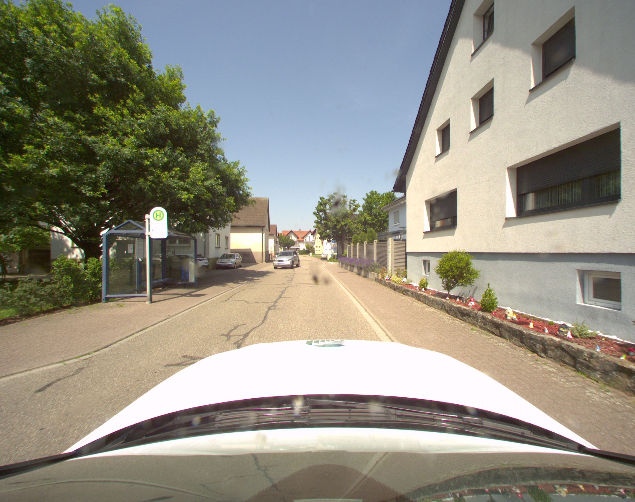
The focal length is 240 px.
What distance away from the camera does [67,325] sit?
5.17 m

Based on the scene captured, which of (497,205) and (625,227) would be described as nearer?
(625,227)

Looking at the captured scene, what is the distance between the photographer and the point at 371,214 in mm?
38949

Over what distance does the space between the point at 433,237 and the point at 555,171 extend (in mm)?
4184

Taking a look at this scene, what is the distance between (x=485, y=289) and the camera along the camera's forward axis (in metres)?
6.34

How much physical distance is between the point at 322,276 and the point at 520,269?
36.3 ft

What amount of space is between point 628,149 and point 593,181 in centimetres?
80

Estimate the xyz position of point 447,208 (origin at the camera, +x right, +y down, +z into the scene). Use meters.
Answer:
(4.40, -1.40, 8.29)

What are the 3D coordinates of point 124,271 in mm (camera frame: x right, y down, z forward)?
(-7366, 825, 8850)

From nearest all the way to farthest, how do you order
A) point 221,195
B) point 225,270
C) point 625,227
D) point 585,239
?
1. point 625,227
2. point 585,239
3. point 221,195
4. point 225,270

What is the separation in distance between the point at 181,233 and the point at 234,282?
382 centimetres

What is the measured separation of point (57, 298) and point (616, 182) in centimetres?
1234

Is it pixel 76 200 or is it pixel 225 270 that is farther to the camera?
pixel 225 270

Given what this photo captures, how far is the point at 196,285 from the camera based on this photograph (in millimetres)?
10418

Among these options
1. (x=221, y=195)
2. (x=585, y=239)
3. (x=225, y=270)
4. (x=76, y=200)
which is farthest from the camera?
(x=225, y=270)

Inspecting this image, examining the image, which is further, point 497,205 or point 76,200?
point 76,200

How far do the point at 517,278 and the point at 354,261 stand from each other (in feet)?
38.2

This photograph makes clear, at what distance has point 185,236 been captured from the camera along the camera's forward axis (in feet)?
31.9

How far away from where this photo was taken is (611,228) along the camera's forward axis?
3.74 m

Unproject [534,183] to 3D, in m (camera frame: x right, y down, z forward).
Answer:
(4.69, -1.42, 5.23)

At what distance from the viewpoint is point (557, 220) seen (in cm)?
453

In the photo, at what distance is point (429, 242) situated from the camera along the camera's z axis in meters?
9.08

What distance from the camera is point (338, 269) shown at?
2013 cm
